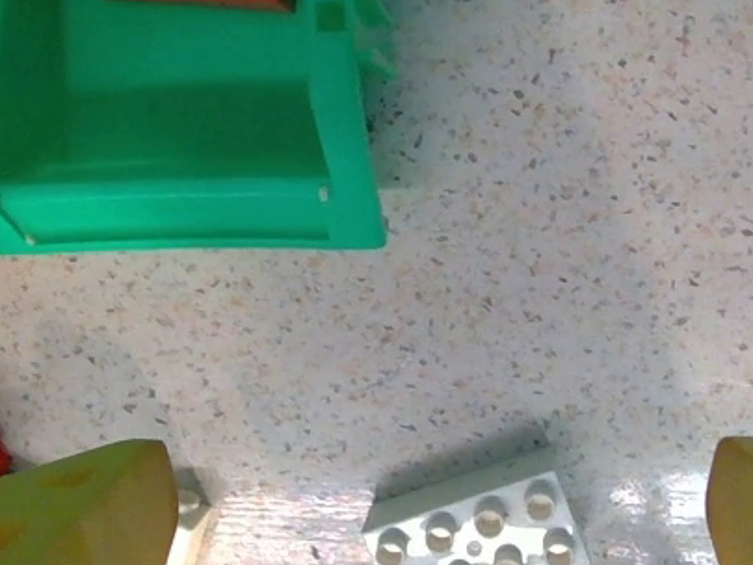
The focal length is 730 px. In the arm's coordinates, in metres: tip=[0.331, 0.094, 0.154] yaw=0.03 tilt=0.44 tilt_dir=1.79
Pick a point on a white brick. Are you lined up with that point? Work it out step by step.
White brick: pixel (476, 543)
Spot straight below the gripper: (478, 302)
Error right in the picture ≈ -0.001 m
Error up in the picture ≈ -0.071 m
Picture right, in the arm's axes = (cos(yaw), sin(yaw)) = (cos(0.03), sin(0.03)) = (1.000, 0.030)
Picture up, in the arm's axes = (-sin(yaw), cos(yaw)) = (-0.030, 1.000)
Move = error right · picture right + error up · picture up = -0.001 · (1.000, 0.030) + (-0.071) · (-0.030, 1.000) = (0.001, -0.071) m
Goal = tip + move = (0.331, 0.094) + (0.001, -0.071) = (0.332, 0.023) m
Distance to move = √(0.001² + (-0.071)²) = 0.071 m
Lined up (within 0.02 m)? 0.071 ≥ 0.02, so no
